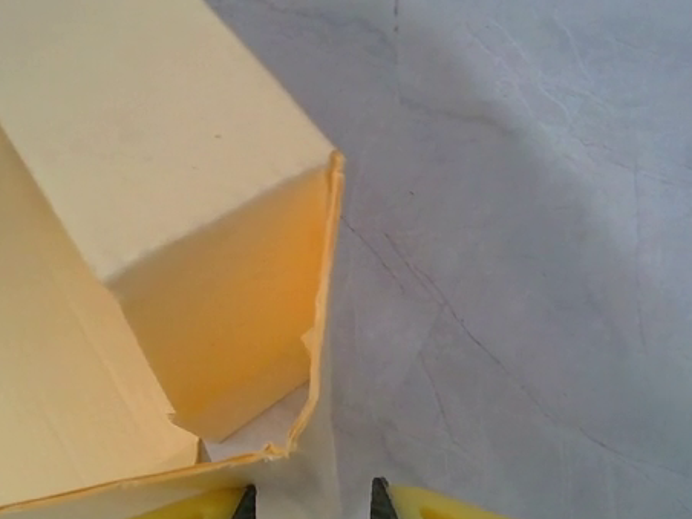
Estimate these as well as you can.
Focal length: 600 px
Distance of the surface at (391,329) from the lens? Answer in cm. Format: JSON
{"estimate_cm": 18.1}
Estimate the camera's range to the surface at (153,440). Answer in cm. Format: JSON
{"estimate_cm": 17.0}
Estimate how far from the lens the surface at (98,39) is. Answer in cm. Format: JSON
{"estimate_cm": 9.4}
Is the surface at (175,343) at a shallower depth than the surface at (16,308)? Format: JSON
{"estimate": true}
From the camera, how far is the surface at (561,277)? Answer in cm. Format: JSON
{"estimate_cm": 18.6}
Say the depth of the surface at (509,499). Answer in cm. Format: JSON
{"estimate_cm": 16.2}
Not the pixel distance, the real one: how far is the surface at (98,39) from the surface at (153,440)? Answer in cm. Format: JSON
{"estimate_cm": 11.8}
